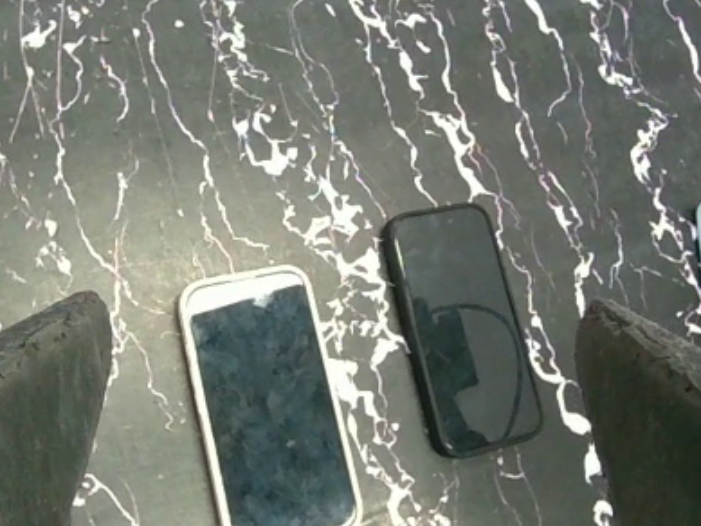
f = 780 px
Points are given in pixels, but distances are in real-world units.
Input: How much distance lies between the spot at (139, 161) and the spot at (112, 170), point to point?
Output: It comes to 1.6 centimetres.
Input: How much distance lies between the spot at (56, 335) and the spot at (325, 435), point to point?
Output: It comes to 32.1 centimetres.
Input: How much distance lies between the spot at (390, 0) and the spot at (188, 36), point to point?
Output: It comes to 14.7 centimetres.
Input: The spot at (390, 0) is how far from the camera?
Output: 52.7 centimetres or so.
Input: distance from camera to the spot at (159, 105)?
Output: The depth is 45.0 centimetres.
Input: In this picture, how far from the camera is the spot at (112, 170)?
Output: Looks like 43.1 centimetres.
